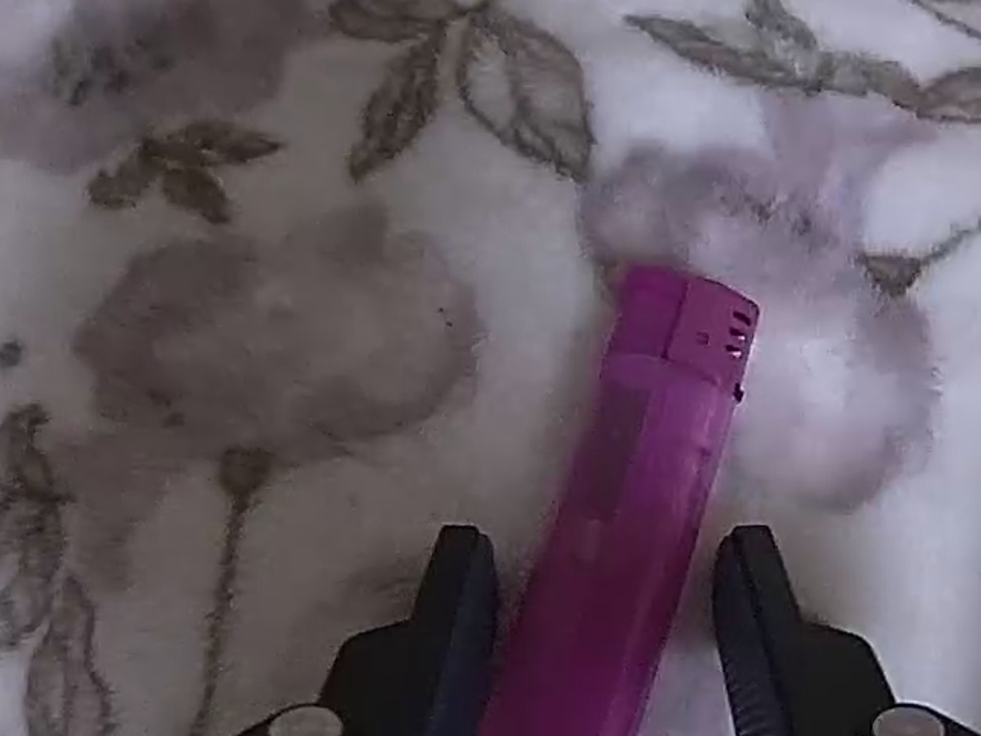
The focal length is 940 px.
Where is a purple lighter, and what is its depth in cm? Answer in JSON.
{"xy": [624, 545], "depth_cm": 11.8}
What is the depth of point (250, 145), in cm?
15.8
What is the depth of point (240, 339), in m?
0.143
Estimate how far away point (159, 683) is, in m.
0.120
